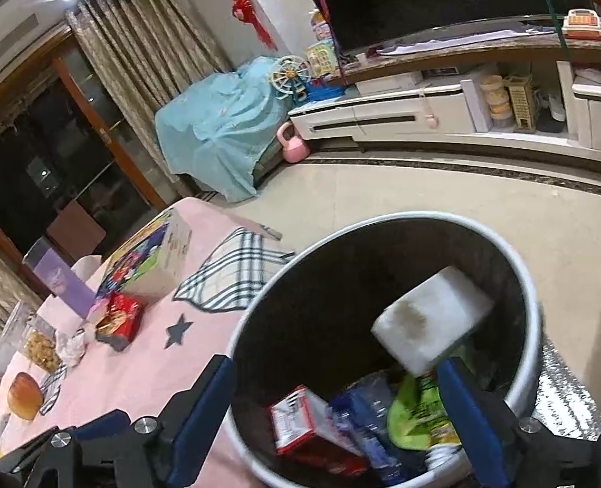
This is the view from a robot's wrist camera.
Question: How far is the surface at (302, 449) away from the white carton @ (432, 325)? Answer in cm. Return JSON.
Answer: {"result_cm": 11.9}

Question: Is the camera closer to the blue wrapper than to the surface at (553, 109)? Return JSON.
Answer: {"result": true}

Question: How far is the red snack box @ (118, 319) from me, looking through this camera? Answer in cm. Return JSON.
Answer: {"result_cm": 37.5}

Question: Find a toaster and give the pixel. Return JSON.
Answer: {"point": null}

